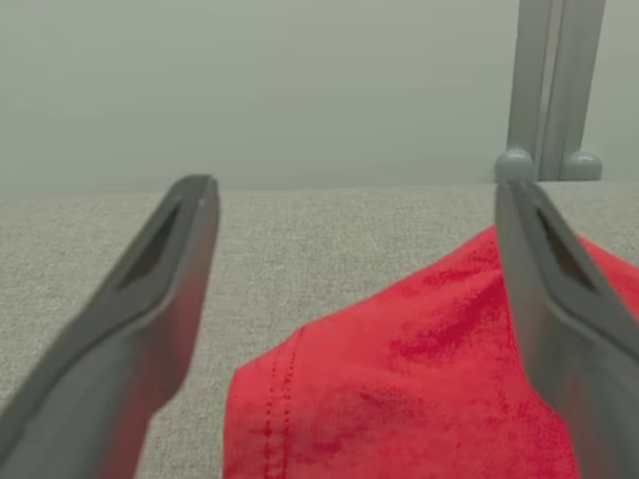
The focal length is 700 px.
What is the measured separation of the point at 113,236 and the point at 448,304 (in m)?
0.222

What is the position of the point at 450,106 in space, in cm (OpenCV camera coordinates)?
(13.5, -13.8, 69.5)

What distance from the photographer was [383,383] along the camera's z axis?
0.677 ft

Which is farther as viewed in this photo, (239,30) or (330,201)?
(239,30)

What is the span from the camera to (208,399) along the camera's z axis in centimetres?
27.2

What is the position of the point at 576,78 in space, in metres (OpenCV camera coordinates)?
(0.257, -0.162, 0.670)

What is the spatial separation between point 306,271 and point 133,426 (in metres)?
0.262

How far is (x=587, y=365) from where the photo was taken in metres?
0.078

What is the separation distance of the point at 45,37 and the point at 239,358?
506 millimetres

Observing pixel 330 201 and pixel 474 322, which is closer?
pixel 474 322

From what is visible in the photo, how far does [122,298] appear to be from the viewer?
0.268 ft

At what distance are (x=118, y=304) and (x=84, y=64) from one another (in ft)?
2.163

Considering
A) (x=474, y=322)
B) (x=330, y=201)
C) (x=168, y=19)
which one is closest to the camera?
(x=474, y=322)

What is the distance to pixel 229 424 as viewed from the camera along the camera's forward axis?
7.96 inches

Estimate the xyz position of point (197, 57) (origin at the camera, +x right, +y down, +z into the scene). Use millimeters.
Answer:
(-120, -182, 671)

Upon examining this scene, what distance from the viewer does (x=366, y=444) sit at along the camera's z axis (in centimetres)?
20.5

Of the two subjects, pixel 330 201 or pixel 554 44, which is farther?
pixel 554 44

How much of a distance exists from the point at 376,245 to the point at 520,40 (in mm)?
393

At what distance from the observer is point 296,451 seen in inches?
8.06

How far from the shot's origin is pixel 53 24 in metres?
0.655

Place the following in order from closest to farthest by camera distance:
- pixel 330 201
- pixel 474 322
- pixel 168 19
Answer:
pixel 474 322
pixel 330 201
pixel 168 19

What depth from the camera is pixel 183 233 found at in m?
0.092

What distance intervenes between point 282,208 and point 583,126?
42.7 cm
